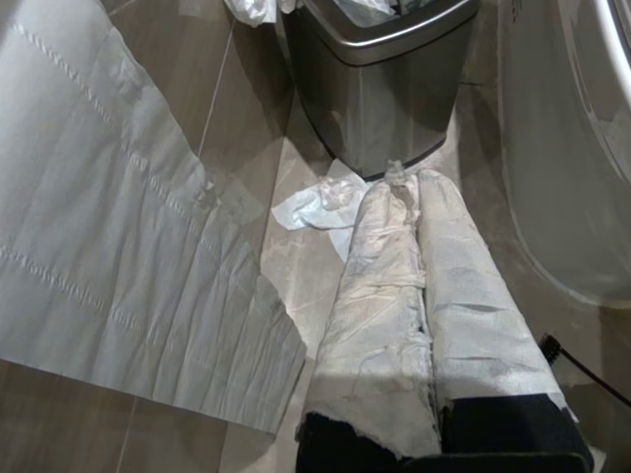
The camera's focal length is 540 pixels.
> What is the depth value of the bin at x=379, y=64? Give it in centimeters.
roughly 61.0cm
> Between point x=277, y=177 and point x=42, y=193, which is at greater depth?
point x=277, y=177
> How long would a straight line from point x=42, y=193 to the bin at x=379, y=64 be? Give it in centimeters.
roughly 51.5cm
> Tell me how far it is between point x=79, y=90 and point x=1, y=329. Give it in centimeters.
roughly 7.0cm
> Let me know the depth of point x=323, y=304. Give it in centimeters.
roughly 76.4cm
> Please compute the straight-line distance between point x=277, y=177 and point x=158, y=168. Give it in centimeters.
roughly 63.2cm
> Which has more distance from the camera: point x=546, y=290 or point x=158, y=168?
point x=546, y=290
